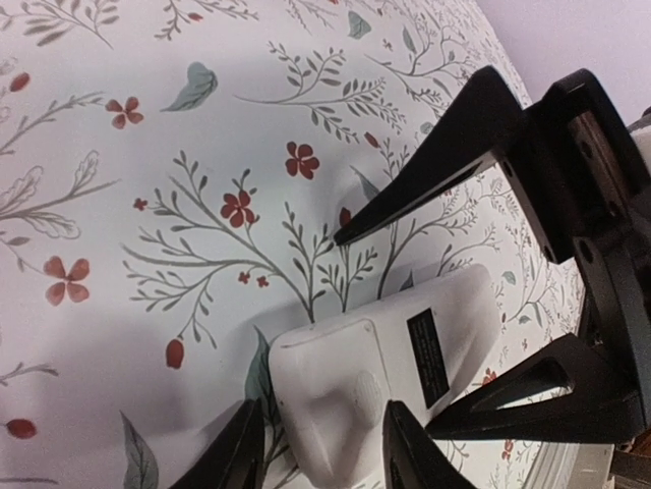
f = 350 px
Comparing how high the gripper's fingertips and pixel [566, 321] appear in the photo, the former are lower.
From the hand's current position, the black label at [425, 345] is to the right.
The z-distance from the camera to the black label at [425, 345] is 12.5 centimeters.
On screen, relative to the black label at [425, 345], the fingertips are lower.
